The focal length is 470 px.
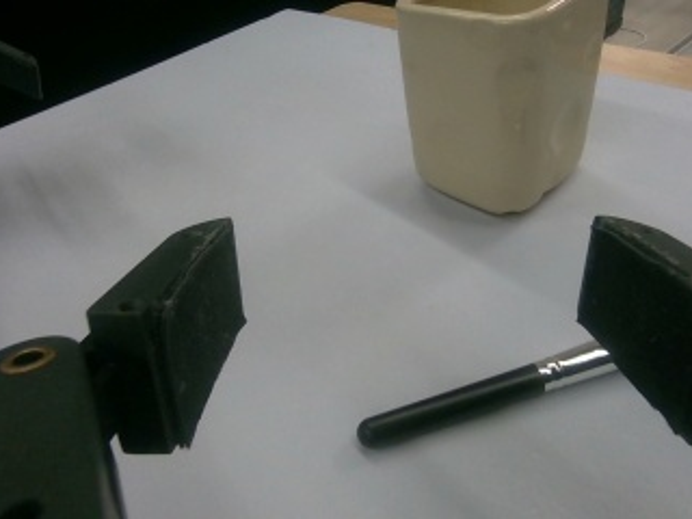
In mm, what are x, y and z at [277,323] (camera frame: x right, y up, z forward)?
(-33, -32, 238)

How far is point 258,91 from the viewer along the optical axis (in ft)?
1.491

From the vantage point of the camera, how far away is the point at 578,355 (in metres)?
0.180

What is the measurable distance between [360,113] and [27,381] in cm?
35.3

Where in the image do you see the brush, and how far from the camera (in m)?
(483, 396), 0.177 m

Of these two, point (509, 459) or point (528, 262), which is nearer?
point (509, 459)

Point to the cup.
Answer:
(502, 98)

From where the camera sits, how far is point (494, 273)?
0.759 feet

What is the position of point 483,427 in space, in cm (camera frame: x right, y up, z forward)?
(5.3, -6.4, 17.7)

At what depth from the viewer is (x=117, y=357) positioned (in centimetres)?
7.2

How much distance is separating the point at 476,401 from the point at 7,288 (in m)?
0.293

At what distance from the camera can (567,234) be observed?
23.9 cm

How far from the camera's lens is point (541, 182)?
0.245m

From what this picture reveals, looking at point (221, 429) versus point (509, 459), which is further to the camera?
point (221, 429)

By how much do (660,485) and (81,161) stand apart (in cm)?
45.5

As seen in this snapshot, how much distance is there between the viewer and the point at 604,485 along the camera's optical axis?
15.2 cm

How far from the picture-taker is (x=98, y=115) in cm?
48.1

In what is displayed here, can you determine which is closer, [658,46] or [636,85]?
[636,85]

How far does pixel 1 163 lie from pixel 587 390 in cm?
50.2
